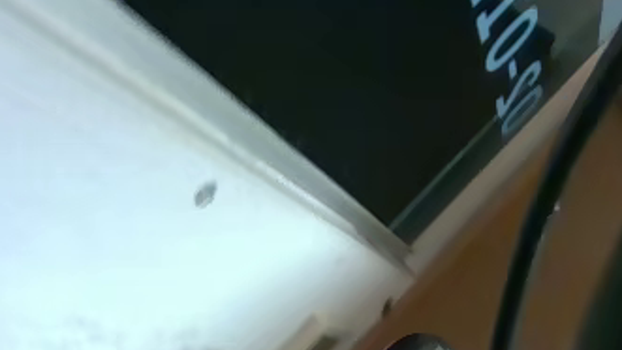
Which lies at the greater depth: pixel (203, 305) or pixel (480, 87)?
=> pixel (480, 87)
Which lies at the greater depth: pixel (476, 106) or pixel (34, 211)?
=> pixel (476, 106)
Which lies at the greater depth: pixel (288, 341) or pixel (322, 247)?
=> pixel (288, 341)
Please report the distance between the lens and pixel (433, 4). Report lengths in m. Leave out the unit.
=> 0.573
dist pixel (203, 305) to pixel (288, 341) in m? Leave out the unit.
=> 0.227
